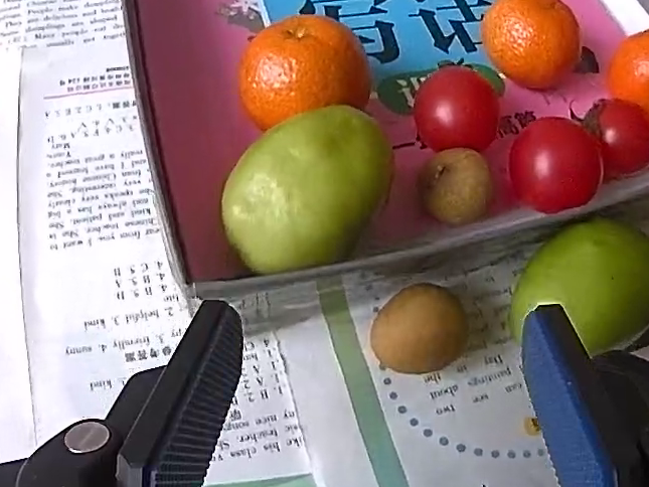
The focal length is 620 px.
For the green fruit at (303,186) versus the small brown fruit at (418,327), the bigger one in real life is the green fruit.
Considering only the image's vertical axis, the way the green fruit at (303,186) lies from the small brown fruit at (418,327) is up.
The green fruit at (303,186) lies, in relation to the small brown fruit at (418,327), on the left side of it in the image.
